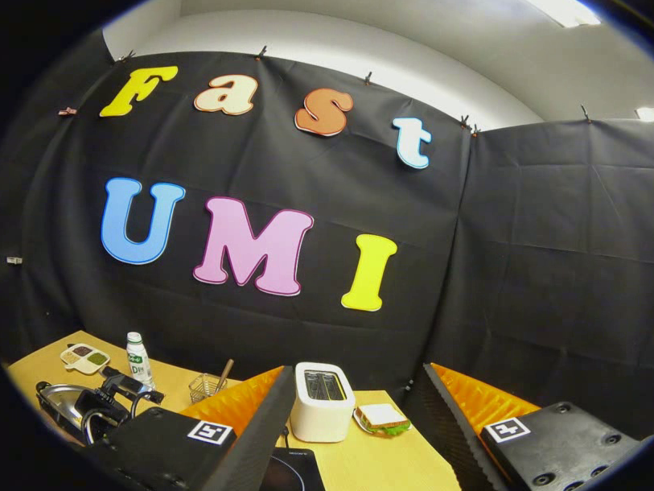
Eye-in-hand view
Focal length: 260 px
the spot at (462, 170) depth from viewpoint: 111.9 cm
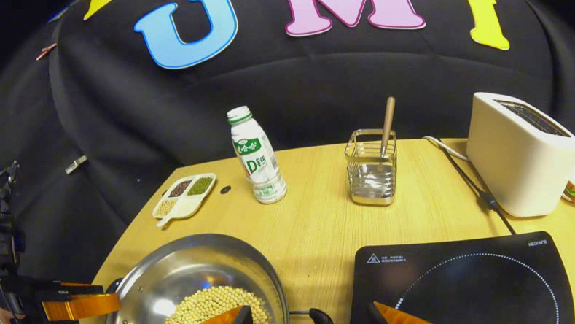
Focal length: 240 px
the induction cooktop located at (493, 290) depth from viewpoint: 13.2 cm
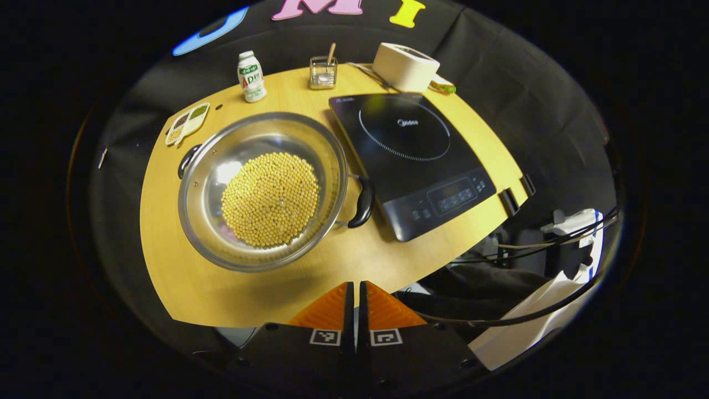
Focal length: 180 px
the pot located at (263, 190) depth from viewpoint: 26.8 cm
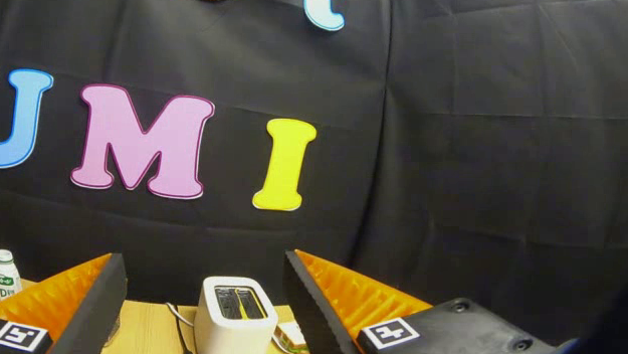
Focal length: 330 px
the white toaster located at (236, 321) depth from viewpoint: 50.4 cm
